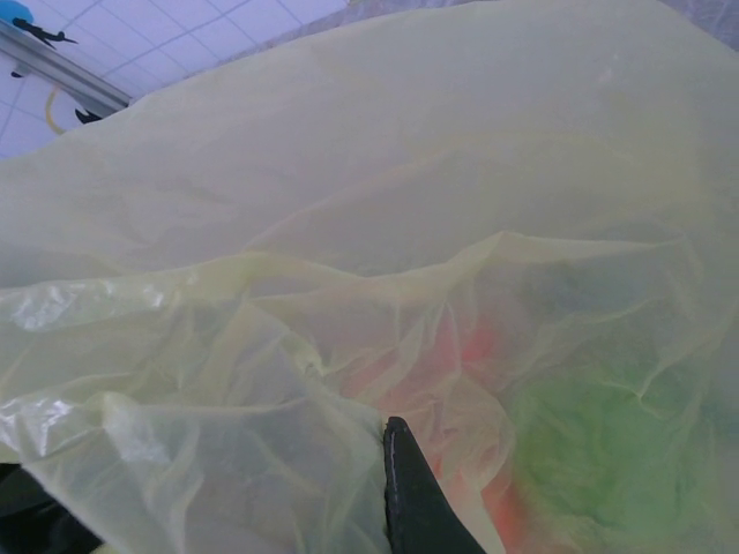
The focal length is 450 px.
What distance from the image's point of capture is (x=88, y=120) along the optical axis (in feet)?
2.349

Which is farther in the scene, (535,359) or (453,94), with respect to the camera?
(453,94)

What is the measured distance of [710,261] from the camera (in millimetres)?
203

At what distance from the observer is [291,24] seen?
49.5 cm

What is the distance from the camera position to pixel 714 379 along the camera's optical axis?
0.621 feet

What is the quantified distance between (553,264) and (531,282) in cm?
1.4

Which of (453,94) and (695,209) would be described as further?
(453,94)

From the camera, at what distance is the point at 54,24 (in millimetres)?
592

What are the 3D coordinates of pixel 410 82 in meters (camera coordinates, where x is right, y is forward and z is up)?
(0.026, 0.316, 0.137)

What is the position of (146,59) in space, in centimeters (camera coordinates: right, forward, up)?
(-31.7, 62.2, 30.4)

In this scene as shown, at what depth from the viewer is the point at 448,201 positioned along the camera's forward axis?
0.940 feet

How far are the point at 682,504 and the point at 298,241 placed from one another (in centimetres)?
23.8

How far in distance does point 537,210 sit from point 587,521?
15.7cm

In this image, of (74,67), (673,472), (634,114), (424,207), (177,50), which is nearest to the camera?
(673,472)

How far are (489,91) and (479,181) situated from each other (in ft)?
0.208

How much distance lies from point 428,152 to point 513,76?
7.1cm

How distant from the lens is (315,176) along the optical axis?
317mm

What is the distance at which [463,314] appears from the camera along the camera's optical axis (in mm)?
249

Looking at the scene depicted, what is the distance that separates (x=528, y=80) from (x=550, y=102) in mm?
23

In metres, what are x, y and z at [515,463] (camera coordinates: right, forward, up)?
(0.067, 0.213, -0.088)

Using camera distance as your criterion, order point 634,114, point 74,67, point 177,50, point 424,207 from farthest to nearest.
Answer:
1. point 74,67
2. point 177,50
3. point 424,207
4. point 634,114

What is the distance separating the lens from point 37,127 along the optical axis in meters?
0.663

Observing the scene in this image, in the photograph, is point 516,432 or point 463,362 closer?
point 516,432
